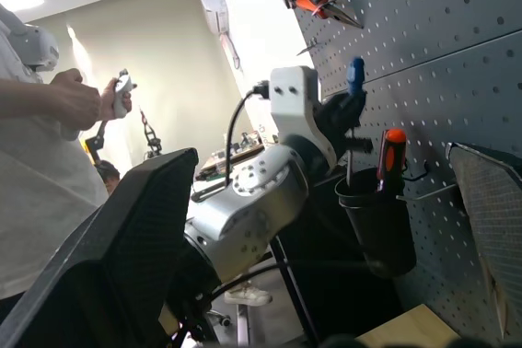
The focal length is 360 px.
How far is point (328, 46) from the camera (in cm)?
57.0
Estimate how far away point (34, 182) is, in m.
0.79
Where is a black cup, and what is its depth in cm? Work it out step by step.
Location: (379, 216)
Opposite edges: (358, 172), (405, 272)
Apparent size = √((405 - 358)² + (272 - 172)²) = 110 px
Real size ≈ 13.2 cm
Distance from the camera = focal length × real size / apparent size = 360 × 13.2 / 110 = 43.2 cm
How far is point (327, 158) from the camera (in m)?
0.35
